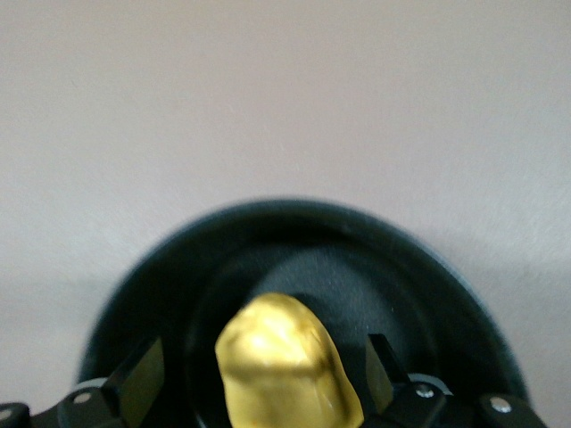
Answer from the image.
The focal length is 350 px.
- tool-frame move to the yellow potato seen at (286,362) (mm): 10 right, 6 down, 10 back
